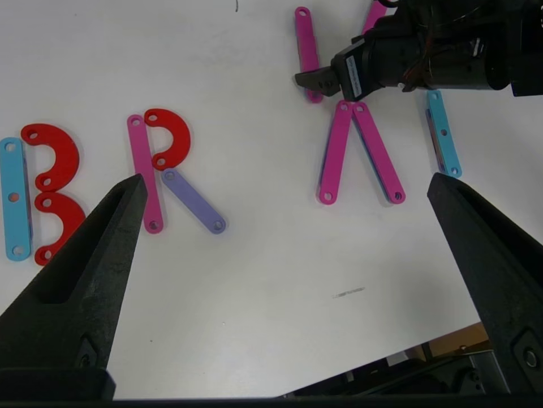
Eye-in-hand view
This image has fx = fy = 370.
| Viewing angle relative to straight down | 18° |
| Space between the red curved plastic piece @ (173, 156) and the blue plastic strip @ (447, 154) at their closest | 11.7 in |
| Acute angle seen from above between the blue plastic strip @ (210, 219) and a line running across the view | 43° |
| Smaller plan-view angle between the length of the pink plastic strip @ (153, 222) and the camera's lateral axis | 76° |
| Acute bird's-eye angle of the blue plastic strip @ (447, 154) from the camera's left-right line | 84° |
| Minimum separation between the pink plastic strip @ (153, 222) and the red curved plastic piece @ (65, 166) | 2.0 in |
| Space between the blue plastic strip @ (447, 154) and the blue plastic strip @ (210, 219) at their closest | 10.7 in |
